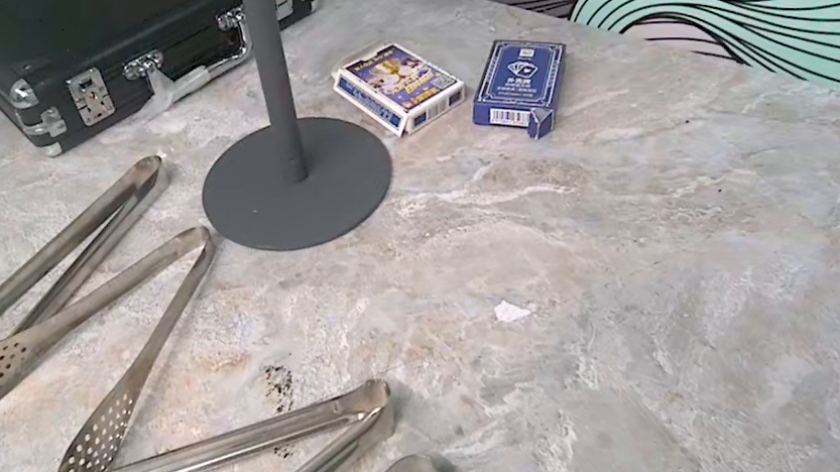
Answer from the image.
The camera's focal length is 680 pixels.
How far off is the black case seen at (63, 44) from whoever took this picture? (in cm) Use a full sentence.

The image puts the black case seen at (63, 44) at a depth of 57.2 cm.

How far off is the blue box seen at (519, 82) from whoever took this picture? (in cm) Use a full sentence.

The image puts the blue box seen at (519, 82) at a depth of 55.0 cm.

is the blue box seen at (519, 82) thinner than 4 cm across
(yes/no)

No

